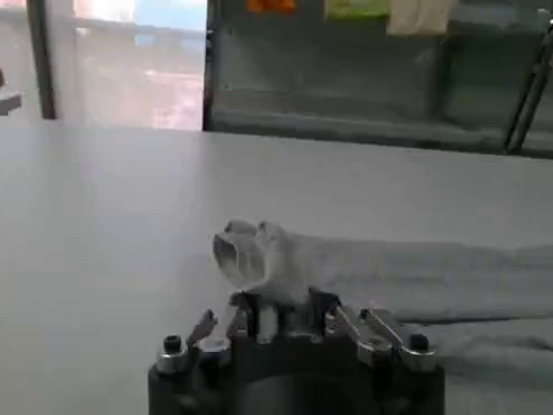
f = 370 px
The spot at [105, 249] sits 259 mm from the camera.
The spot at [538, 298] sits 270 mm from the camera.
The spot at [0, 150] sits 411 mm from the camera.
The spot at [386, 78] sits 1529 mm from the camera.
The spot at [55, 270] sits 232 mm from the camera.
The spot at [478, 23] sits 1155 mm from the camera.
